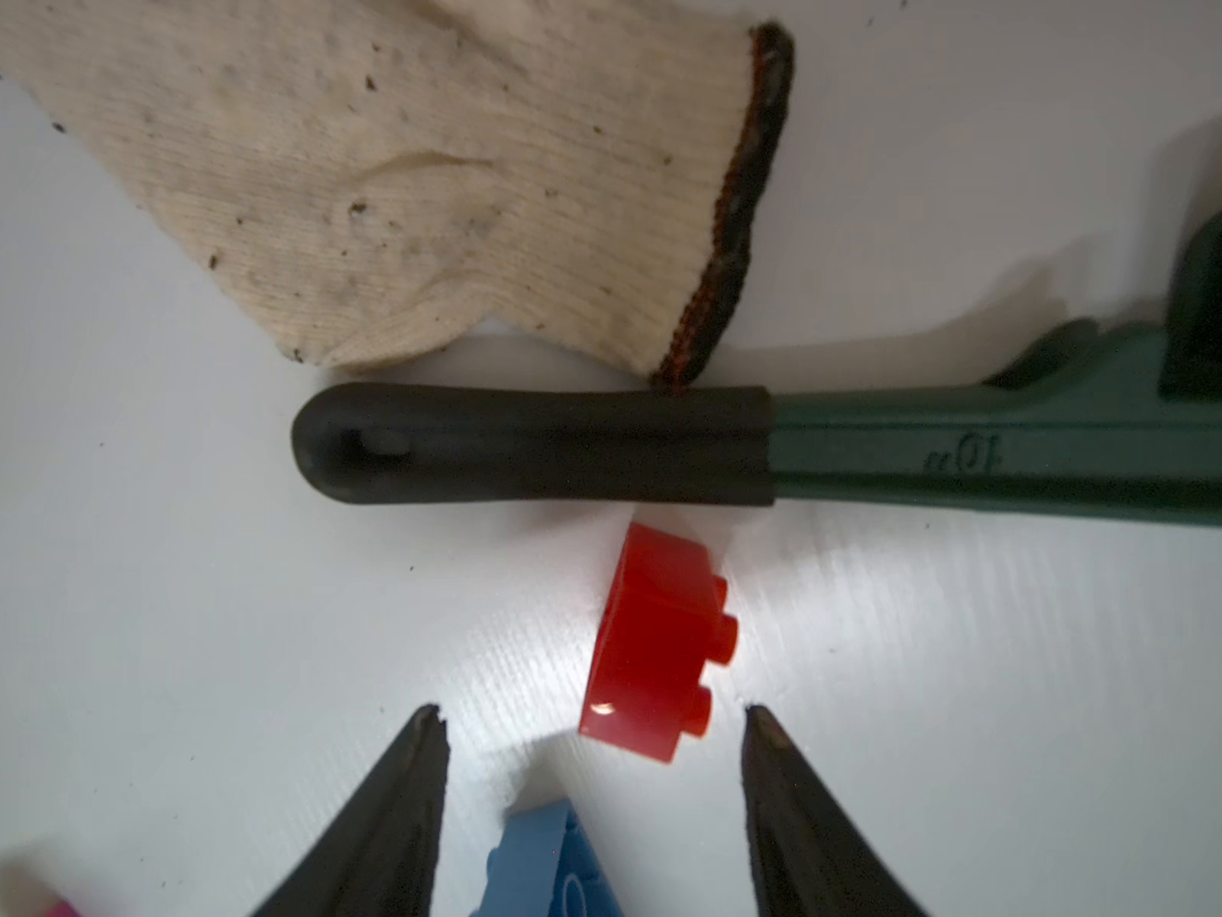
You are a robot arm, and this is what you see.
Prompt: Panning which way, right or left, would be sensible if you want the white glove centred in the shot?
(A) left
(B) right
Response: A

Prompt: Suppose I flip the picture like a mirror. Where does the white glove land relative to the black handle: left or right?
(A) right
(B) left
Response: A

